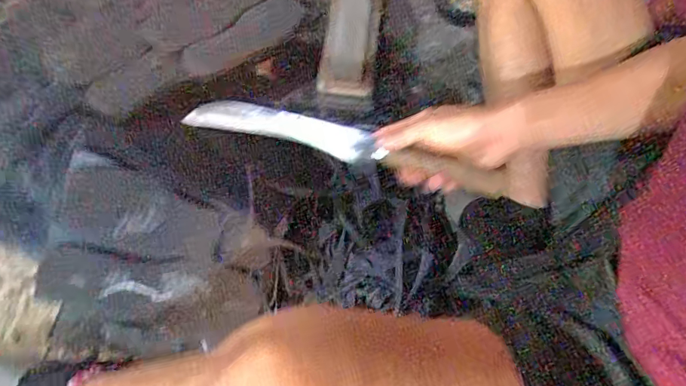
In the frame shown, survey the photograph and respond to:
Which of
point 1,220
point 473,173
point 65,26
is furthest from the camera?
point 65,26

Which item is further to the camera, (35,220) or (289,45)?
(289,45)

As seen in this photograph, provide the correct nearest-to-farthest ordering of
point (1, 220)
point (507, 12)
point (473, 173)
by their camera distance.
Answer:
point (473, 173)
point (507, 12)
point (1, 220)

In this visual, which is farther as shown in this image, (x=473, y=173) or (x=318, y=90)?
(x=318, y=90)

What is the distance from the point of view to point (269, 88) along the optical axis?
77.4 cm

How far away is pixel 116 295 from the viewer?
55.8 cm

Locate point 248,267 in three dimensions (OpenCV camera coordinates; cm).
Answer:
(-12.5, 9.8, 59.0)

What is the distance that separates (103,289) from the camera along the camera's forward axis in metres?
0.56

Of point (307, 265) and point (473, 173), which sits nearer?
point (473, 173)

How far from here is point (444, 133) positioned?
43.8 cm

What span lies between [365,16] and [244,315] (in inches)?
21.48

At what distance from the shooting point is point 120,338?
1.891 feet

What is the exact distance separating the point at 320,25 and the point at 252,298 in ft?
1.50

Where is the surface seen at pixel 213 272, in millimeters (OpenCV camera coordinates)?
(-168, 104, 583)

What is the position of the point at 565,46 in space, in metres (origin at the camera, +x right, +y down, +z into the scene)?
(0.286, -0.188, 0.575)

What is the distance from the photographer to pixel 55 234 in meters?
0.56

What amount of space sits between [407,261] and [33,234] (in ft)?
1.57

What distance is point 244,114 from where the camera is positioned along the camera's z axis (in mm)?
493

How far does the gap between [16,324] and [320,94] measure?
553 mm

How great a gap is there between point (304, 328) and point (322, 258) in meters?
0.31

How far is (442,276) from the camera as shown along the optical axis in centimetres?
56.5

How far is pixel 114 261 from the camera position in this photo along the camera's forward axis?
564 millimetres

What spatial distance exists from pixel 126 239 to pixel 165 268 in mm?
60
